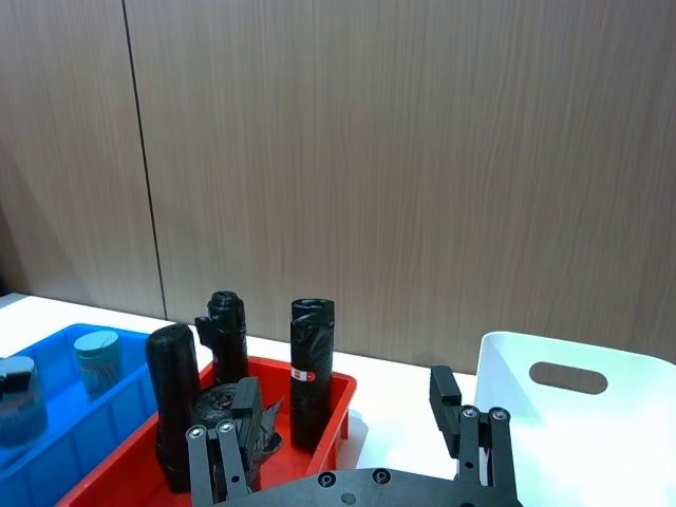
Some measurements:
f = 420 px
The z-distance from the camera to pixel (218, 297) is 45.3 cm.
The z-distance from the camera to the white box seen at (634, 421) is 44.3 cm.
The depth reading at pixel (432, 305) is 58.6 cm.
